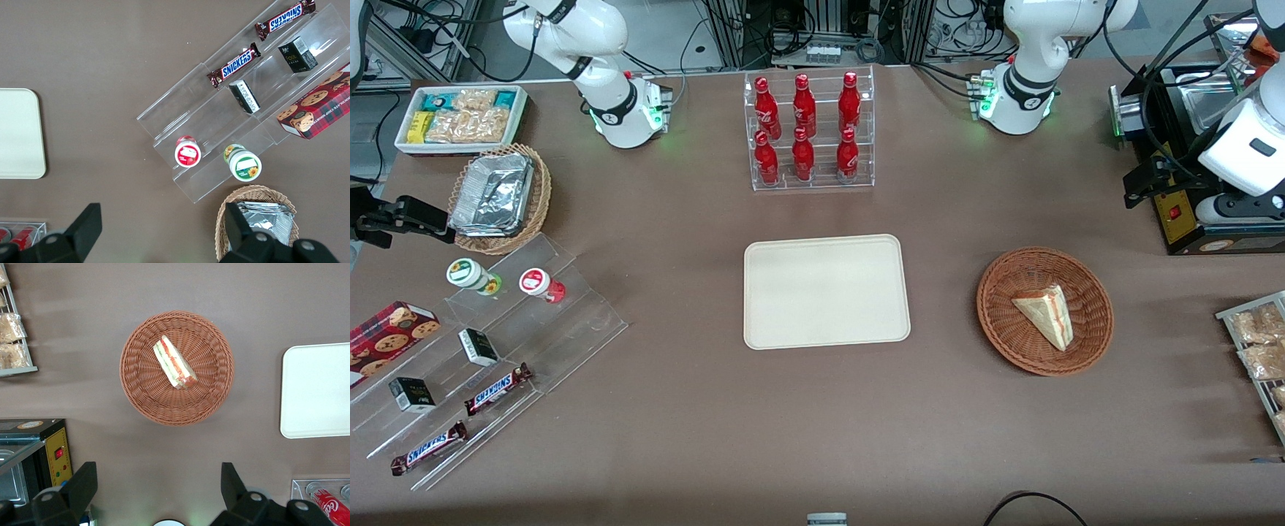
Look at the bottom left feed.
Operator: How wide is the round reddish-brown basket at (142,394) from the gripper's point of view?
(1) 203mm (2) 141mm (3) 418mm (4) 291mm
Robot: (4) 291mm
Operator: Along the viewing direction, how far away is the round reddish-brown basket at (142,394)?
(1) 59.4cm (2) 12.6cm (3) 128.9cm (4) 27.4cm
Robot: (1) 59.4cm
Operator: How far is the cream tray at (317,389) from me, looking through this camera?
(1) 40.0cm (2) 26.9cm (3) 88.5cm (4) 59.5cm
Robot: (4) 59.5cm
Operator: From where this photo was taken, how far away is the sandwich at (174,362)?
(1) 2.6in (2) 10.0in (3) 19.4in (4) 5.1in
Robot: (3) 19.4in
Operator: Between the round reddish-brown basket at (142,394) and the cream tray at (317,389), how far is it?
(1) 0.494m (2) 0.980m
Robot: (1) 0.494m
